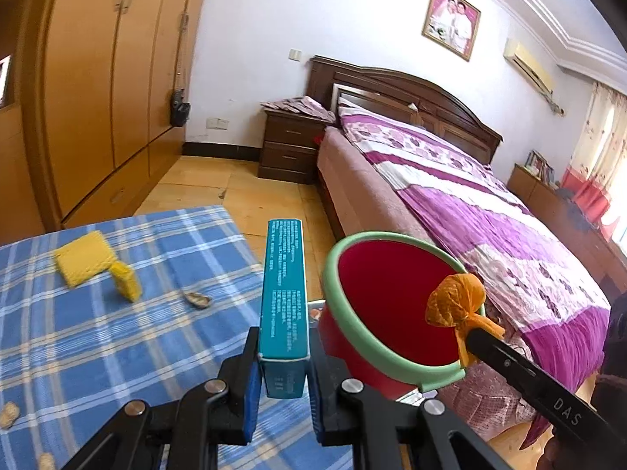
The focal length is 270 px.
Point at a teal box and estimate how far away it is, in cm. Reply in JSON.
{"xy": [284, 345], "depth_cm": 9.1}
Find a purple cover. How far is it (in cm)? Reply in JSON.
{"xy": [507, 231], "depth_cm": 86.9}
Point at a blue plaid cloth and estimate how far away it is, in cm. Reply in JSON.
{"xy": [69, 355], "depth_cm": 18.7}
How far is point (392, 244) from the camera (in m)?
0.41
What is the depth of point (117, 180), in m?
0.98
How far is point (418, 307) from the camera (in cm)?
43.6
